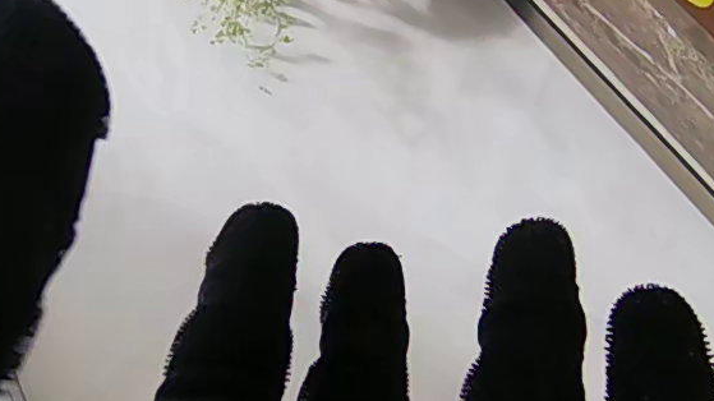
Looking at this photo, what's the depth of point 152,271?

Roughly 28.9 inches from the viewpoint.

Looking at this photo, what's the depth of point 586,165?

Roughly 25.8 inches from the viewpoint.

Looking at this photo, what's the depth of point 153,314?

Roughly 28.5 inches from the viewpoint.

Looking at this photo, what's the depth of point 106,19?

Roughly 31.8 inches from the viewpoint.

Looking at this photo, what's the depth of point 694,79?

Roughly 17.4 inches from the viewpoint.

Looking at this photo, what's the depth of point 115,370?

Roughly 28.4 inches from the viewpoint.

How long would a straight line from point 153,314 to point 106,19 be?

Straight line: 14.1 inches.

